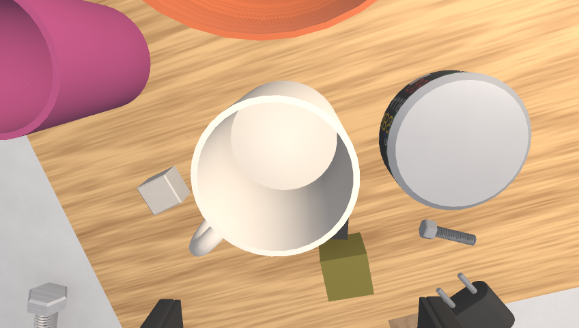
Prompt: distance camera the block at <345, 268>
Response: Around 25.6 centimeters

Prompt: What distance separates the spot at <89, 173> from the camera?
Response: Around 27.7 centimeters

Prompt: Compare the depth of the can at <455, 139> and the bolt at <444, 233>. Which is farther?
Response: The bolt

